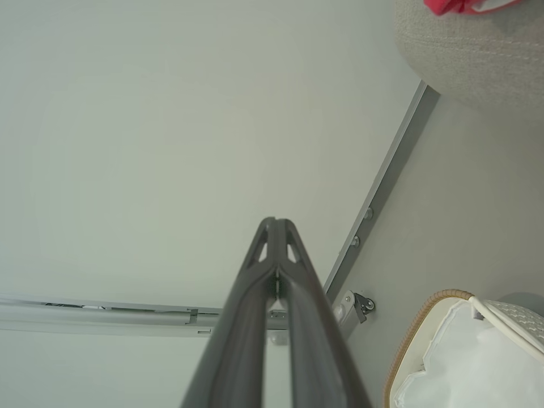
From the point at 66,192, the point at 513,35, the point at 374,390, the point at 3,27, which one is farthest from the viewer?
the point at 374,390

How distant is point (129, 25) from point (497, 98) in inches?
21.59

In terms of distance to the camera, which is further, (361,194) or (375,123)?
(361,194)

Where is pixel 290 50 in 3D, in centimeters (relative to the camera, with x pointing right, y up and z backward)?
(3.7, 29.7, -53.2)

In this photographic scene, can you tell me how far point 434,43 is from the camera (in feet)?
0.790

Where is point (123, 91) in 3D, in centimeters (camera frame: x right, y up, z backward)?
(-28.5, 21.6, -52.2)

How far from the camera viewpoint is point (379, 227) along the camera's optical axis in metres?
0.789

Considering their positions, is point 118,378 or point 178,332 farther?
point 178,332

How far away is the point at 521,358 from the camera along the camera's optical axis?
1.193 feet

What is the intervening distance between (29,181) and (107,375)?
18.39 inches

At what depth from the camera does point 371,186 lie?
28.48 inches

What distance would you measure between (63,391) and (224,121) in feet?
2.212

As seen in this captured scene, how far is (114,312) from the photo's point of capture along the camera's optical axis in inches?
30.43

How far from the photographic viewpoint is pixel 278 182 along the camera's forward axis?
677 mm

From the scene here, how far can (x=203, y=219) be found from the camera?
2.291 feet

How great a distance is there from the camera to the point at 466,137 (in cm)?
55.6

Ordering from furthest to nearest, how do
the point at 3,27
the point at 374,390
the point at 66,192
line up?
1. the point at 374,390
2. the point at 66,192
3. the point at 3,27

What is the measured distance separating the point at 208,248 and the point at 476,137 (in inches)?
25.82

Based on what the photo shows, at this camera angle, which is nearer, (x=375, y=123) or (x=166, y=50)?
(x=166, y=50)

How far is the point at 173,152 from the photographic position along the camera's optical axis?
0.600 meters

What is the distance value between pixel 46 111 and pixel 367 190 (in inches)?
28.66

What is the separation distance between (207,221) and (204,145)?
200 millimetres

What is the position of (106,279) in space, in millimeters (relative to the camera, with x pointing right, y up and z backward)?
(-453, -207, -744)
